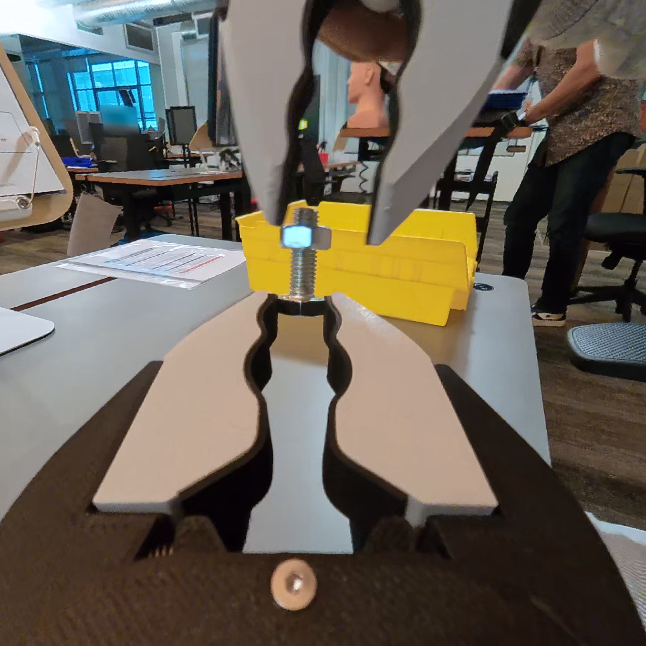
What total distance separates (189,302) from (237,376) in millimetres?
448

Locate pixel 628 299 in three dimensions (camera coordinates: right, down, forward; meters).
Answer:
(1.617, -0.121, 2.148)

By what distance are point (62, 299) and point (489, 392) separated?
53.0 cm

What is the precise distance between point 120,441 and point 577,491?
145.0cm

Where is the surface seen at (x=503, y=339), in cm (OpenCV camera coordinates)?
(19.5, 1.9, 43.2)

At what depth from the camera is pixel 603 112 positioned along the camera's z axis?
166.4 centimetres

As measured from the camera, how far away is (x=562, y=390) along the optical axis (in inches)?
65.57

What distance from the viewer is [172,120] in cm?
340.6

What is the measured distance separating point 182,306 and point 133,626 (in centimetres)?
48.2

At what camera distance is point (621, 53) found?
0.773 ft

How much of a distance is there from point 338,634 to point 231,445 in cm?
3.6

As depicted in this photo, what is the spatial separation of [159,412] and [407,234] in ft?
1.90

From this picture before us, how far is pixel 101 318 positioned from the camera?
0.45 meters

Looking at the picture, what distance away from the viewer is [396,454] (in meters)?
0.07

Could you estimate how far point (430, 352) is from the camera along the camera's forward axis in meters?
0.40

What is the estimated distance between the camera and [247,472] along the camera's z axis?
2.74 inches

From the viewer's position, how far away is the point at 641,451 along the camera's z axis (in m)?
1.35

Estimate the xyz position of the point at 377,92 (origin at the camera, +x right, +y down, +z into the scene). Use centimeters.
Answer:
(23.3, -101.7, 171.9)
